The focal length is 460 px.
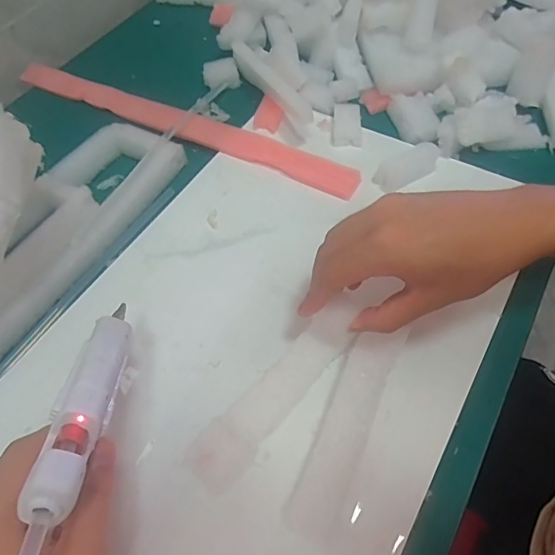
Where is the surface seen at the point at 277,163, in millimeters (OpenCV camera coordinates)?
(0, -111, 445)

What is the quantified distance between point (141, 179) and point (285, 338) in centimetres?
21.3

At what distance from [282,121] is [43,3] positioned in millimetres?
360

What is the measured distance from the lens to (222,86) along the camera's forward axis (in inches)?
20.90

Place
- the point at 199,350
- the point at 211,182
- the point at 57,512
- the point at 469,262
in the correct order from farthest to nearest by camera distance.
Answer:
1. the point at 211,182
2. the point at 199,350
3. the point at 469,262
4. the point at 57,512

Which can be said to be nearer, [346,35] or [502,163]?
[502,163]

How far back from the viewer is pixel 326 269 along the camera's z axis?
0.943ft

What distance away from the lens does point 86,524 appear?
0.227m

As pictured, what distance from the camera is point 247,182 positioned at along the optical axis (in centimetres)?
44.1

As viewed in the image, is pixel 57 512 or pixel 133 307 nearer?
pixel 57 512

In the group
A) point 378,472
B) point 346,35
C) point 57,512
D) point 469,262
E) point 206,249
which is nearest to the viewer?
point 57,512

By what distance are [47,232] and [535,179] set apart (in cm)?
45.8

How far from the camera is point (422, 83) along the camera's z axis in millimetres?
486

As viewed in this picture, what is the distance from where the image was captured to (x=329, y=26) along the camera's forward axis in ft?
1.696

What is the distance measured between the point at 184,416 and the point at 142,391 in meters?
0.038

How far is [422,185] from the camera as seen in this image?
1.406 ft

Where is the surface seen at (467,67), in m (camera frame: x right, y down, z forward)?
(0.191, -0.211, 0.461)

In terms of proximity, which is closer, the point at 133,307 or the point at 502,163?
the point at 133,307

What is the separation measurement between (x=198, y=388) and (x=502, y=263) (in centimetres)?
21.8

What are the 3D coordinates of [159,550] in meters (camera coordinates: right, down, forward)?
(-0.072, 0.166, 0.279)

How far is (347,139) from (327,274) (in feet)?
0.743

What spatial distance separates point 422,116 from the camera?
0.467m

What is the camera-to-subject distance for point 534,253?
25.5cm
